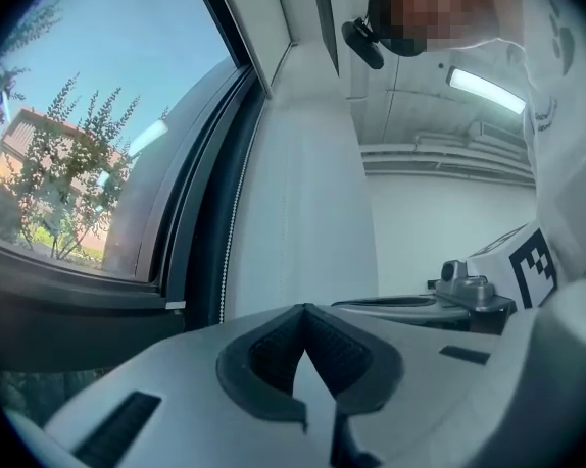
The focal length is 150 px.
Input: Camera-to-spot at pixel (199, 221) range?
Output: 23.9 cm from the camera.
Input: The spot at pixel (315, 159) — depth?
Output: Its depth is about 26.3 cm.
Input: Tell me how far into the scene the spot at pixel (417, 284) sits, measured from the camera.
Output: 132.3 cm.
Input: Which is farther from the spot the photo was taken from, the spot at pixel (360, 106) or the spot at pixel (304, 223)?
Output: That would be the spot at pixel (360, 106).
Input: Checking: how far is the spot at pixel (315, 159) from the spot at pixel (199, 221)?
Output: Estimated: 23.2 cm.
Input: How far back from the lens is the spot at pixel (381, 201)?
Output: Looks like 174.5 cm.
